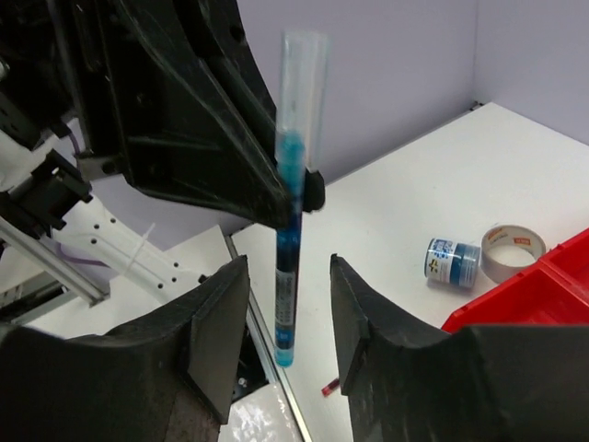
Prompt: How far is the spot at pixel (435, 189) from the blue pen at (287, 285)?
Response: roughly 64.2 cm

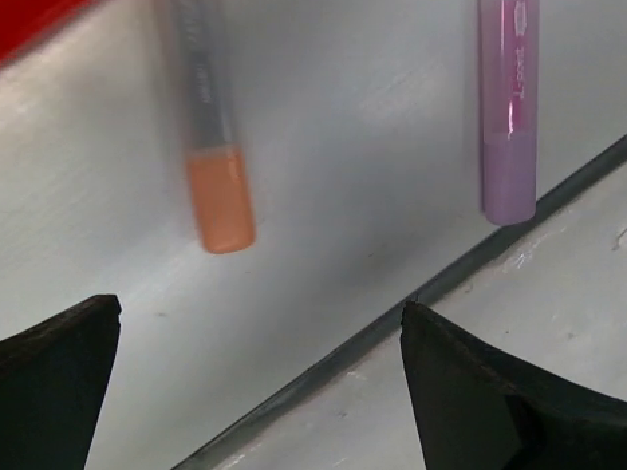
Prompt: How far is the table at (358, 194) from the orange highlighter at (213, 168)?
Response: roughly 7.1 cm

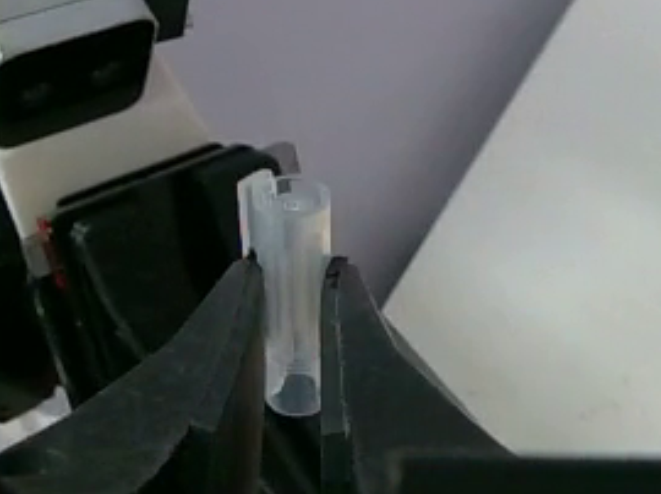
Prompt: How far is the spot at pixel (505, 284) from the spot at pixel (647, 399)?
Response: roughly 17.0 cm

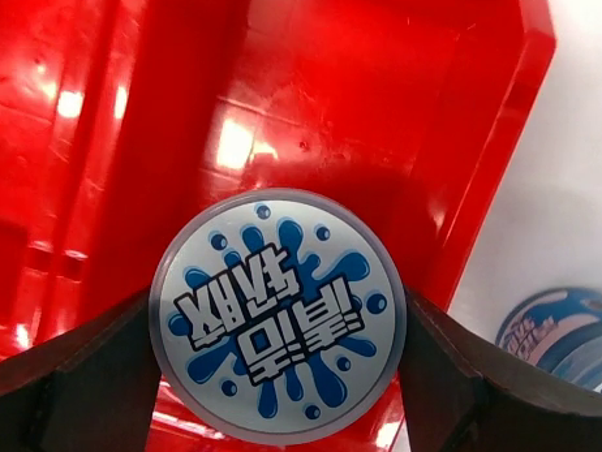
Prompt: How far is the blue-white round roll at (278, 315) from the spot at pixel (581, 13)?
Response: roughly 18.5 cm

